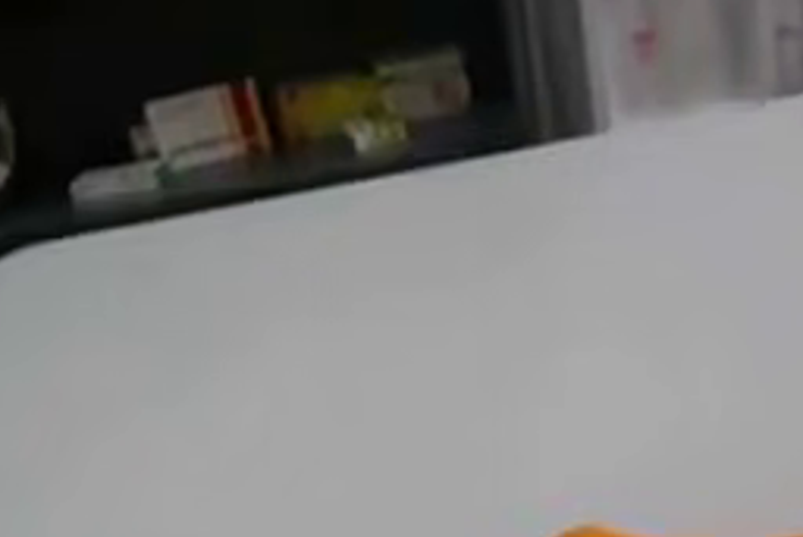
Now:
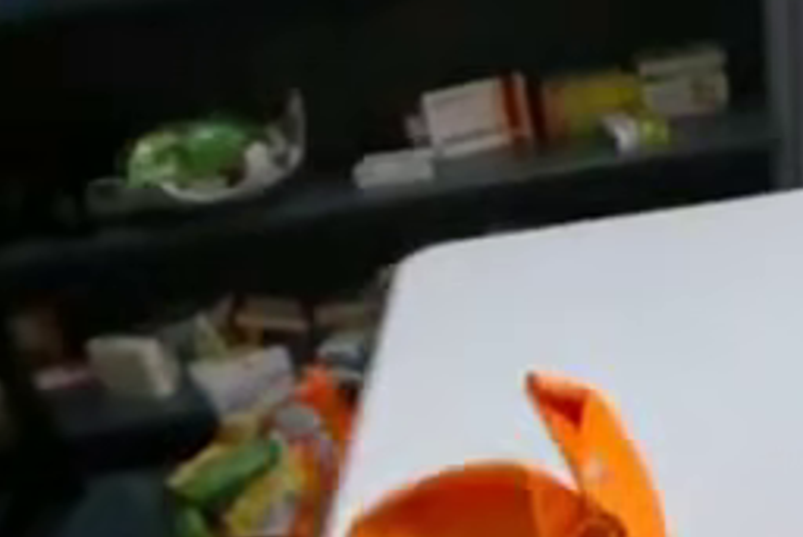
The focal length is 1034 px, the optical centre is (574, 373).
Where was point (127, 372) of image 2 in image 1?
out of view
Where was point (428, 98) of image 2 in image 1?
[151, 107]
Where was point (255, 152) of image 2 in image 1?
out of view
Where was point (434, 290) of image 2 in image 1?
[23, 294]
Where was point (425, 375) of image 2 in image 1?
out of view
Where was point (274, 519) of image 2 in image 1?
out of view
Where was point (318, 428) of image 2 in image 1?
hidden
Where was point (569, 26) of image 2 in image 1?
[300, 28]
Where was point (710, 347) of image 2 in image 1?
[312, 335]
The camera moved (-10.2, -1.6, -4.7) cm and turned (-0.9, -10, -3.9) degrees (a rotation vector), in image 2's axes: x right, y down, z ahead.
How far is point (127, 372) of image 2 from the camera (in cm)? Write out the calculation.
In image 1: out of view, so can't triangulate
Estimated depth ~ 190.3 cm
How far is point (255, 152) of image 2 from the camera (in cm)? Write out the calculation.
In image 1: out of view, so can't triangulate
Estimated depth ~ 163.1 cm
